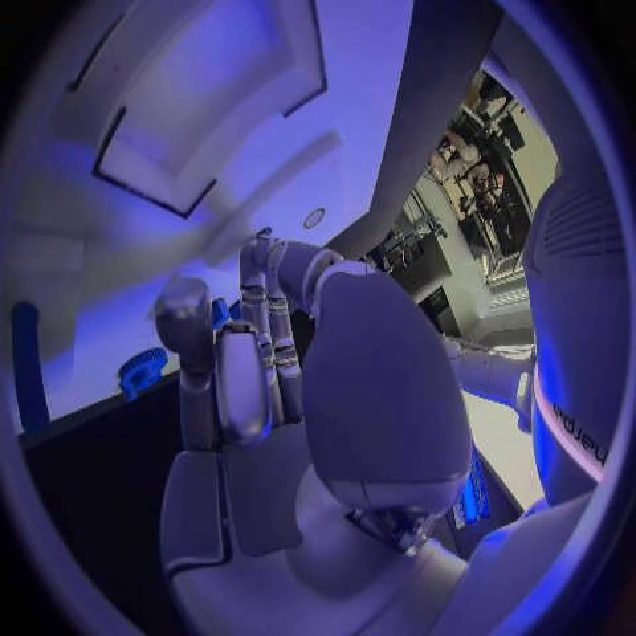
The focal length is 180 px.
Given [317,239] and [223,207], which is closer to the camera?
[223,207]

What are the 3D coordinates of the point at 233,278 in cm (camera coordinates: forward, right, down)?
(15.6, -7.5, -2.9)

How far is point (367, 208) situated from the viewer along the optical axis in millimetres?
235

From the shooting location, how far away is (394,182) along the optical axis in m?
0.207

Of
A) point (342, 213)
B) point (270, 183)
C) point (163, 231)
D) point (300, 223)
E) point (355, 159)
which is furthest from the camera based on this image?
point (342, 213)

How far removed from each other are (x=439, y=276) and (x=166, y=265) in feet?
4.902

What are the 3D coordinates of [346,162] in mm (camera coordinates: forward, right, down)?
(118, 26, -98)

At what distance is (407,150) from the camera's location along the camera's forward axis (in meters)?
0.150

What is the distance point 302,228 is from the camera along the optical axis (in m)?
0.161

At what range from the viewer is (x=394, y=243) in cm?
117.5

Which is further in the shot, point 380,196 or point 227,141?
point 380,196

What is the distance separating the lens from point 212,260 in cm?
11.6

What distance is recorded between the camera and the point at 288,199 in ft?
0.372

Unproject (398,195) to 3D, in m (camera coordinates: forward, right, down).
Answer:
(0.261, 0.147, -0.170)

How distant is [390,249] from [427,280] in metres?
0.343

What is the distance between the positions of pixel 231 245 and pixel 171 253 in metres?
0.043

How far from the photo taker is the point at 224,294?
16.7 centimetres

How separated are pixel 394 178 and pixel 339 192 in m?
0.107

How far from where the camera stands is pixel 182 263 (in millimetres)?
96

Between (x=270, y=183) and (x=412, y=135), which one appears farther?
(x=412, y=135)

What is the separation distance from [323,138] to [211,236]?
85 mm

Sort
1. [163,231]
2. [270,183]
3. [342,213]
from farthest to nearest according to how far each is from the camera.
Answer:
[342,213]
[270,183]
[163,231]

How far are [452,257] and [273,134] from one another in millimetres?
2701
